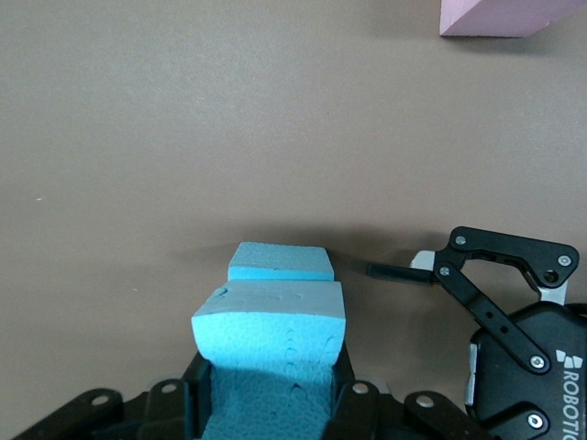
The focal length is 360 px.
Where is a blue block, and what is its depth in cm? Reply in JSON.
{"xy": [255, 260], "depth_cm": 19.7}
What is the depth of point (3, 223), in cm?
23.9
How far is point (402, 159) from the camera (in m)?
0.24
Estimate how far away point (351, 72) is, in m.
0.23
